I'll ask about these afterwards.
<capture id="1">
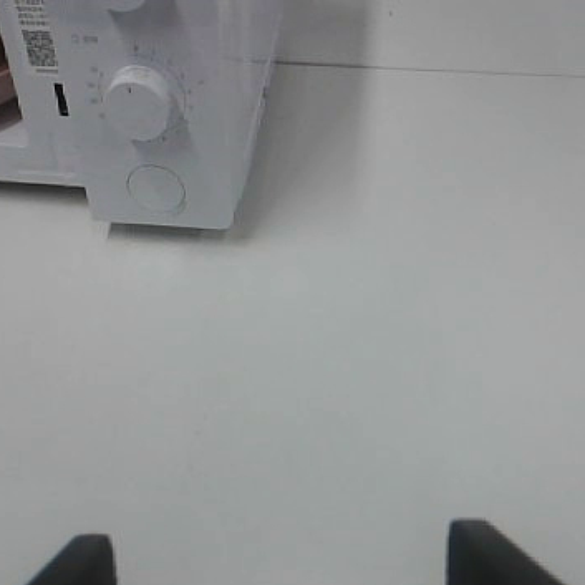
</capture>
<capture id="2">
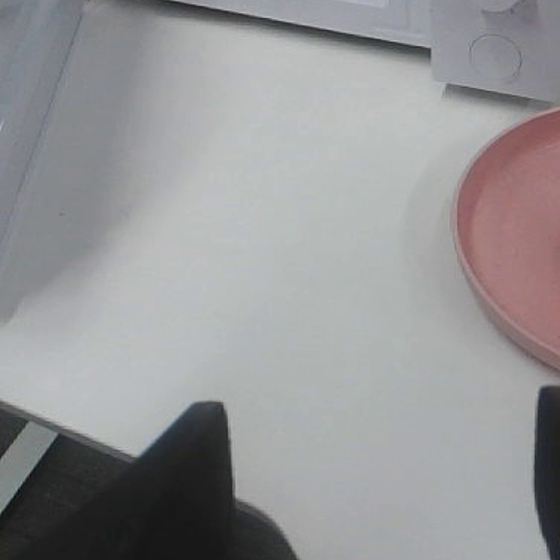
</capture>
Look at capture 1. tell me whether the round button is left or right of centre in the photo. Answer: Left
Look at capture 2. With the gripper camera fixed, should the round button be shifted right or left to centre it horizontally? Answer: Left
